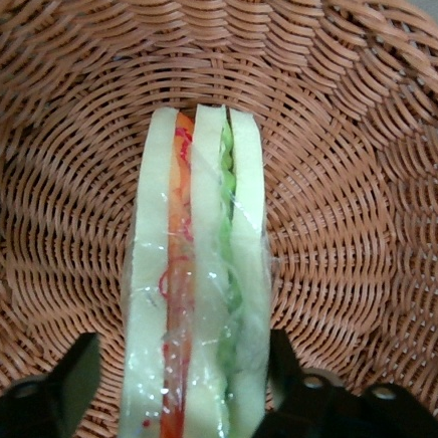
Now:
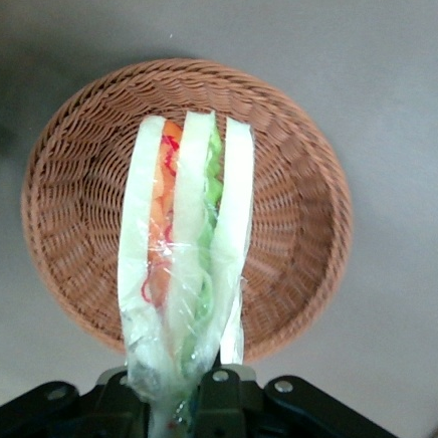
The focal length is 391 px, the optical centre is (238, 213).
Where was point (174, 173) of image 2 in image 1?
moved
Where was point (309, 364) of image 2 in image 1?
out of view
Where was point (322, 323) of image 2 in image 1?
out of view
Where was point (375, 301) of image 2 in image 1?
out of view
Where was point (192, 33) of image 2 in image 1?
out of view
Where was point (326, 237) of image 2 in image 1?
out of view
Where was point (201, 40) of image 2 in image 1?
out of view
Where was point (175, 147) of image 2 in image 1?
moved
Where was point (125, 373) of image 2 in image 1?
on the gripper
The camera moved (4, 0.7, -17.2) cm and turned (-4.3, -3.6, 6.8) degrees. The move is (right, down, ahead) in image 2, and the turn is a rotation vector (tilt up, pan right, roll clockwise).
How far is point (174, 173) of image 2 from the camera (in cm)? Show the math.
Same point in image 1: it moved, so can't triangulate
Estimated depth: about 13.7 cm
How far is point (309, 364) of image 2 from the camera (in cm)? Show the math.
Same point in image 1: out of view, so can't triangulate
Estimated depth: about 45.0 cm
